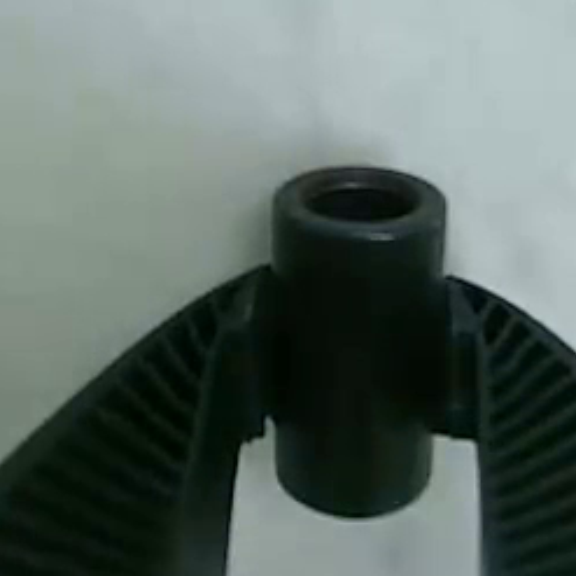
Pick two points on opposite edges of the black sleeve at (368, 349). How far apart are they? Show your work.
Actual size ≈ 4.5 cm
Opposite edges: (357, 165), (378, 517)
Size in pixels = √((378 - 357)² + (517 - 165)²) = 353 px
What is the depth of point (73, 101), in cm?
13.9
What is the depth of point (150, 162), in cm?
14.3
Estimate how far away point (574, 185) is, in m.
0.150
